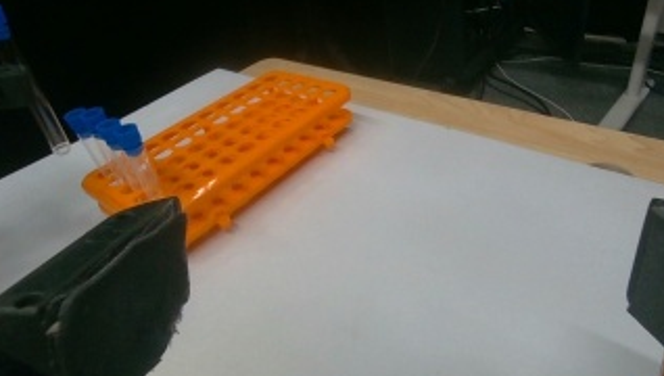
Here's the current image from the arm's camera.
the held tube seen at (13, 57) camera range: 13 in
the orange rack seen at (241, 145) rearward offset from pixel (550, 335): 6 in
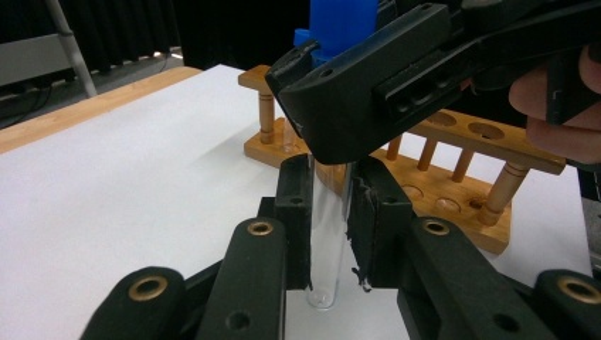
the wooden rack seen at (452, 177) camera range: 11 in
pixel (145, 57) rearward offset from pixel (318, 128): 83 in
